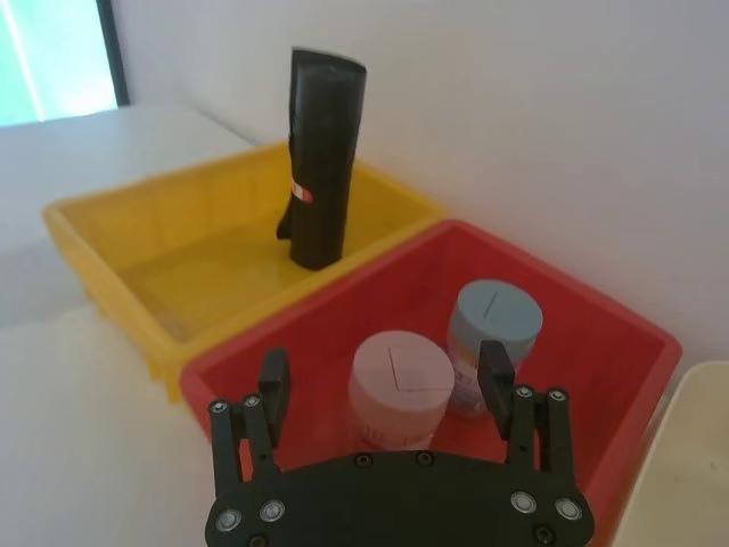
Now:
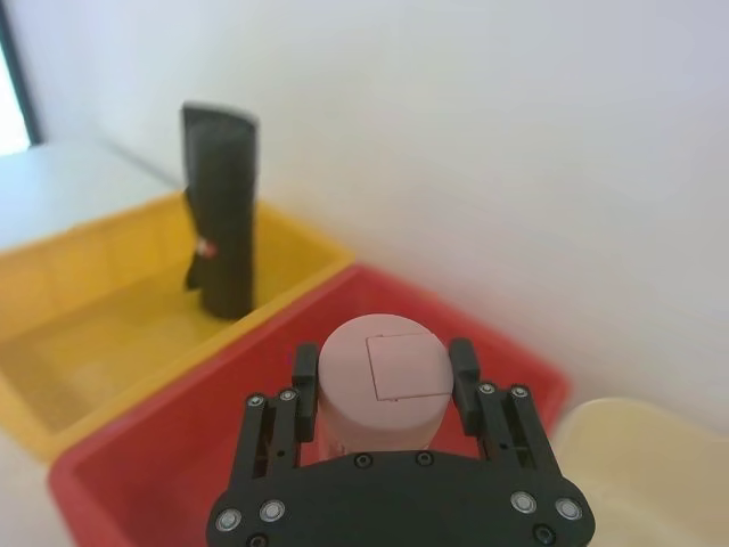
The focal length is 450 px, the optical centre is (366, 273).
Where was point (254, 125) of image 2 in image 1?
[363, 70]
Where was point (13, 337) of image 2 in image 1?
[121, 271]
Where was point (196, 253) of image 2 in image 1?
[292, 200]
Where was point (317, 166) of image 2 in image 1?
[409, 123]
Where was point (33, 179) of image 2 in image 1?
[130, 134]
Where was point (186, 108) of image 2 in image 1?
[295, 51]
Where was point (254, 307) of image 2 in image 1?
[340, 258]
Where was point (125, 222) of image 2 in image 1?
[224, 169]
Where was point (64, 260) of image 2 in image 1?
[169, 201]
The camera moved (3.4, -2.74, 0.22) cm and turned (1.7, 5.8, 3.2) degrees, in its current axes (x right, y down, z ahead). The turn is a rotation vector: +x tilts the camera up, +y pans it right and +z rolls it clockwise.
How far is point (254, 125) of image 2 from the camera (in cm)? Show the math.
In image 1: (363, 70)
Lens distortion: small
With the camera's turn undone = (363, 70) rotated by (-1.7, -5.8, -3.2) degrees = (307, 86)
Disparity in x = 307 − 254 = 53 px
Pixels from centre = 307 − 366 = -59 px
Depth = (focal length × move right − pixels from centre × move ahead) ÷ disparity = (450 × 3.4 − (-59) × 0.22) ÷ 53 = (1530 − (-12.98)) ÷ 53 = 1542.98 ÷ 53 = 29.1 cm
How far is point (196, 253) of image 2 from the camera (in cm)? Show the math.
In image 1: (292, 200)
Lens distortion: small
With the camera's turn undone = (292, 200) rotated by (-1.7, -5.8, -3.2) degrees = (241, 218)
Disparity in x = 241 − 196 = 45 px
Pixels from centre = 241 − 366 = -125 px
Depth = (focal length × move right − pixels from centre × move ahead) ÷ disparity = (450 × 3.4 − (-125) × 0.22) ÷ 45 = (1530 − (-27.5)) ÷ 45 = 1557.5 ÷ 45 = 34.6 cm
